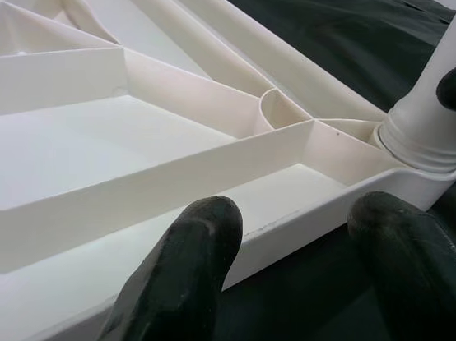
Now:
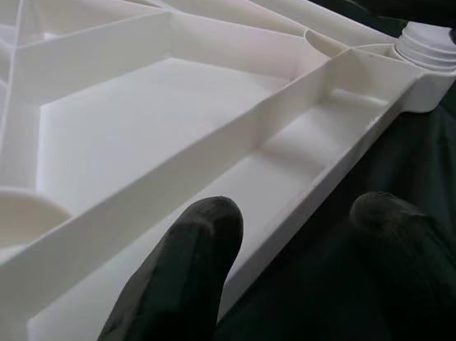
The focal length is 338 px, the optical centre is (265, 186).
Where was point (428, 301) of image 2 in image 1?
on the gripper
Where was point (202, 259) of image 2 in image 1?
on the gripper
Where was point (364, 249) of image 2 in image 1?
on the gripper
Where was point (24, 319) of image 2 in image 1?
out of view
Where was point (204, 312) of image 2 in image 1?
on the gripper
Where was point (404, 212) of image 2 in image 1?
on the gripper
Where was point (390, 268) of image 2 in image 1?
on the gripper
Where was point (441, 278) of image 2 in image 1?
on the gripper
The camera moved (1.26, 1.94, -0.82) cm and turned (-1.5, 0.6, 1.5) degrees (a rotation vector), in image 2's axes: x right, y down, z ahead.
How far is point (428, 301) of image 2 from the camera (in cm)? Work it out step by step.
Match in image 1: it moves with the camera, so can't triangulate
Depth by eye ≈ 6.2 cm
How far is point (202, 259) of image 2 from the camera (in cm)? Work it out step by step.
Match in image 1: it moves with the camera, so can't triangulate
Depth by eye ≈ 6.7 cm
